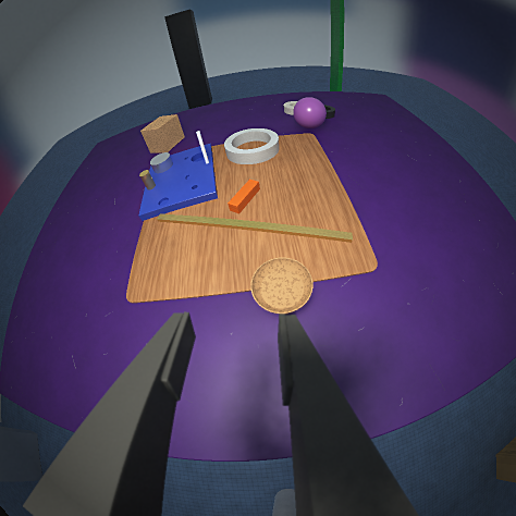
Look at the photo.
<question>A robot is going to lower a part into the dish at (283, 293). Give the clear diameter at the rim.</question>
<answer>2.5 in</answer>
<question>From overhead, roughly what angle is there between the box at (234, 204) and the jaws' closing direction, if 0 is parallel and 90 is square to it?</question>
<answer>60°</answer>
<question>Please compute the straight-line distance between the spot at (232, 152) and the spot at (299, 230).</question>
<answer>8.1 in</answer>
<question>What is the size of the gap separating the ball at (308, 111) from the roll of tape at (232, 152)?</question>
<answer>2.8 in</answer>
